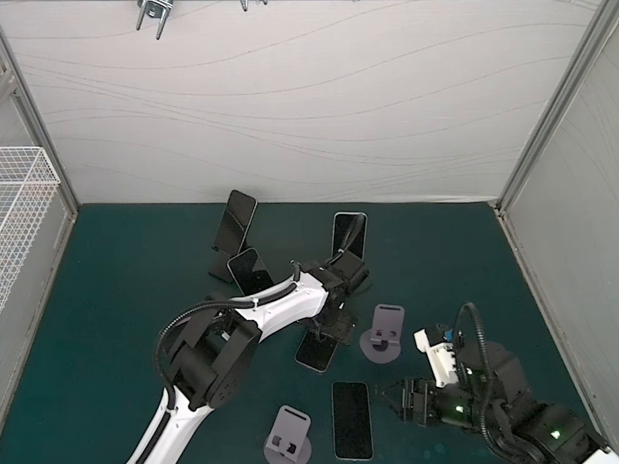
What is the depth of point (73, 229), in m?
1.217
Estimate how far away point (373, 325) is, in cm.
91.6
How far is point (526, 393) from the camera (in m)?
0.578
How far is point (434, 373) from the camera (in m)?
0.680
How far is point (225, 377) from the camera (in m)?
0.567
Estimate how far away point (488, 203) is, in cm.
128.6
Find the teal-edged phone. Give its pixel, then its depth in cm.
(349, 444), 82.7 cm
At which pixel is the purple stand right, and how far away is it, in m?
(382, 343), 0.918 m
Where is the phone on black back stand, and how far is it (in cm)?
(234, 215), 138.7 cm
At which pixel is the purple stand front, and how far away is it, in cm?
(288, 448), 78.3 cm
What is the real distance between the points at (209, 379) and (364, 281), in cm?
38.3
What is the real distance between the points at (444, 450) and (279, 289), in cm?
47.2
